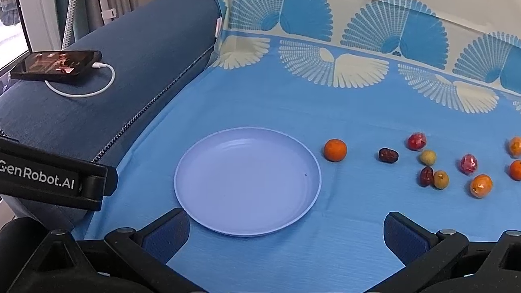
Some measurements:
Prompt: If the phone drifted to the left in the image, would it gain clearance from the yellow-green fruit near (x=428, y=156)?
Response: yes

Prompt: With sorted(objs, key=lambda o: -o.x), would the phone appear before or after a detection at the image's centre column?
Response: after

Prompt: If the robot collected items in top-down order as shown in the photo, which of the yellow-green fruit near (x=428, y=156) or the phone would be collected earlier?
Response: the phone

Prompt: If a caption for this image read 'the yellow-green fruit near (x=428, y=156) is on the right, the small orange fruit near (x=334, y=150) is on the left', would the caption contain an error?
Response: no

